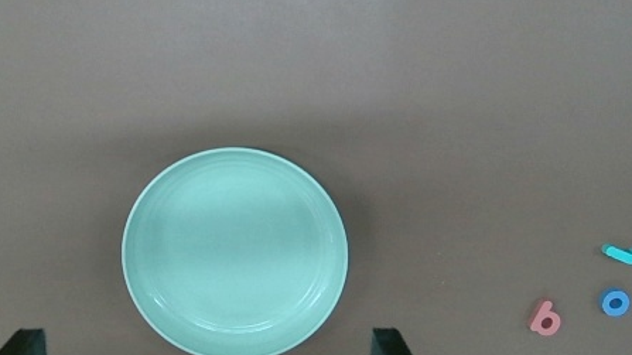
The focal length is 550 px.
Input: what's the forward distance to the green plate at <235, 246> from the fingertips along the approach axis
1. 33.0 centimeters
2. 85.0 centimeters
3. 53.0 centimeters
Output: 1. 33.0 centimeters
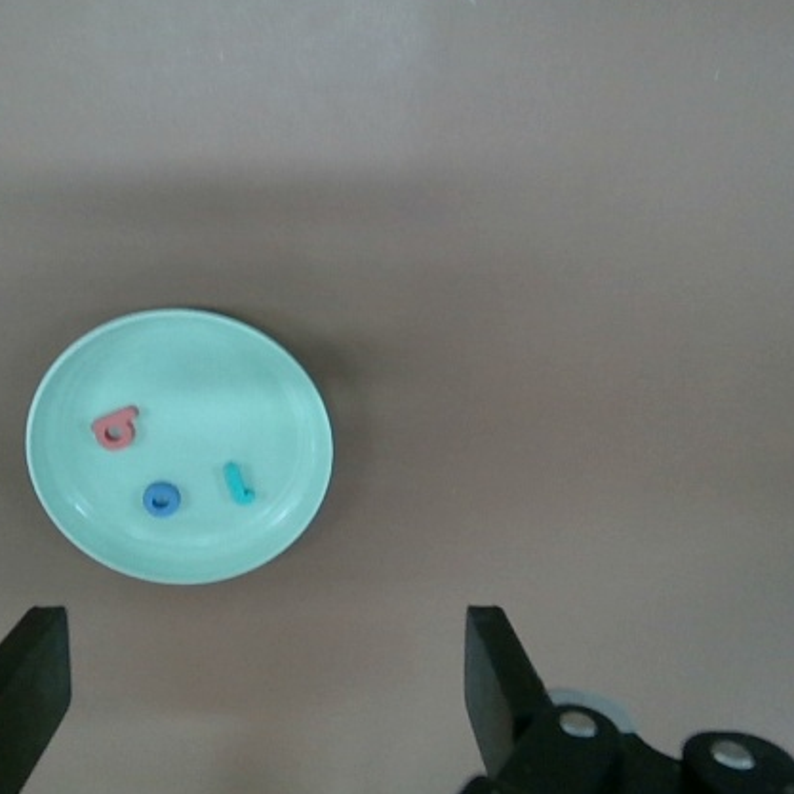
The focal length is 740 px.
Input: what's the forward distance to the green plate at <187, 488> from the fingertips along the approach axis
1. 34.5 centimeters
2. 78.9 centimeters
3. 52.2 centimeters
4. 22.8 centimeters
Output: 1. 34.5 centimeters
